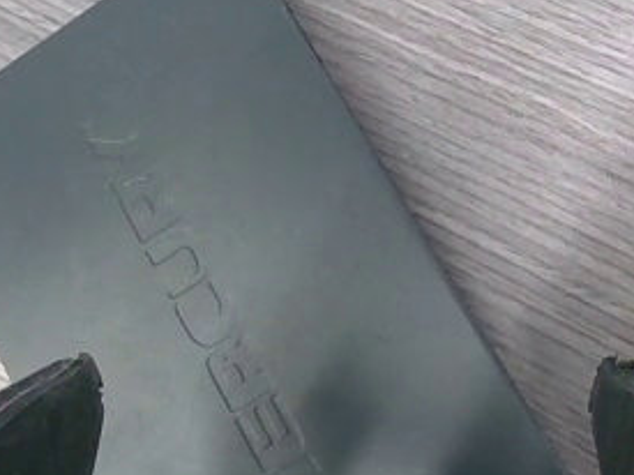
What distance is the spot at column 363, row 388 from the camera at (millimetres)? 189 mm
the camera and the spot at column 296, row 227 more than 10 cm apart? yes
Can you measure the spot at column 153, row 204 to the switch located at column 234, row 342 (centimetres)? 3.7 cm
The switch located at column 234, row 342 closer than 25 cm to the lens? yes
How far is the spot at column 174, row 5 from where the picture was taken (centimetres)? 21.4 cm
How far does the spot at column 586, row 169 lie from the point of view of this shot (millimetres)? 208 mm
